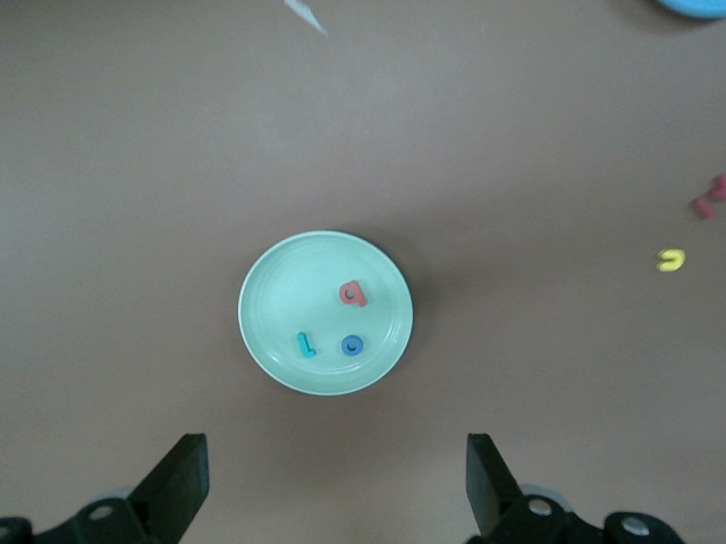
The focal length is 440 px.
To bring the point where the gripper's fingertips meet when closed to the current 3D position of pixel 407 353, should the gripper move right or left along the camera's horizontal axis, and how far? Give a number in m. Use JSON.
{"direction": "right", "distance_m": 0.061}

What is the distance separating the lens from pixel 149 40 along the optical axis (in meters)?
0.448

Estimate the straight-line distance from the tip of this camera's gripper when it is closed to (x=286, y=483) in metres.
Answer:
0.483

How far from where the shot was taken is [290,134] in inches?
18.65

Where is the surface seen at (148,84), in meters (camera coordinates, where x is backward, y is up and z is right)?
(-0.459, 0.203, -0.230)

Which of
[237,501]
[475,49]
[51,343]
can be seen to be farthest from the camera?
[237,501]

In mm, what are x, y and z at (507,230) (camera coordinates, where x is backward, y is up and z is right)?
(-503, 53, 162)

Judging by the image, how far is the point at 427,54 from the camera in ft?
1.492

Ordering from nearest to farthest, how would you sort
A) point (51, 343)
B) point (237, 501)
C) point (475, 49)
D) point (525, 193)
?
point (475, 49)
point (525, 193)
point (51, 343)
point (237, 501)

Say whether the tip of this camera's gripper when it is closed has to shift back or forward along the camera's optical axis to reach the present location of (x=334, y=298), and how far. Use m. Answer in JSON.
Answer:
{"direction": "forward", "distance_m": 0.353}

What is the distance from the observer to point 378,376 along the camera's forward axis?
0.518 m

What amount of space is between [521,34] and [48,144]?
1.697 feet

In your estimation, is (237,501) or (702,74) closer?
(702,74)

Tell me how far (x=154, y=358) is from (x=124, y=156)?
24.0 cm

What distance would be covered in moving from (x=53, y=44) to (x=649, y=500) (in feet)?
2.979

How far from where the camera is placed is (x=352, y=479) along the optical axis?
1.920 ft

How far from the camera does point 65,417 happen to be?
557 millimetres

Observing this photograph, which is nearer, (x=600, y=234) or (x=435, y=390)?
(x=600, y=234)

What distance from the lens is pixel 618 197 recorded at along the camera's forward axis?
49.5 centimetres

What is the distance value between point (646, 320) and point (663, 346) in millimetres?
44

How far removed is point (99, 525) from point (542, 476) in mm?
611

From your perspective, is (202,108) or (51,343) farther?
(51,343)

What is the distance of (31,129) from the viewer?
46.9 cm

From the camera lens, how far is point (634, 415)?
1.856 feet

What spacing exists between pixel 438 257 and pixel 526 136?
16.3 centimetres

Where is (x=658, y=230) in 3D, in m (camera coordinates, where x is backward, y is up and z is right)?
(-0.505, 0.054, 0.338)

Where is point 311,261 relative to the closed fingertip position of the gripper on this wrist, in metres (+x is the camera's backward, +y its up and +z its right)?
(-0.341, 0.080, -0.053)
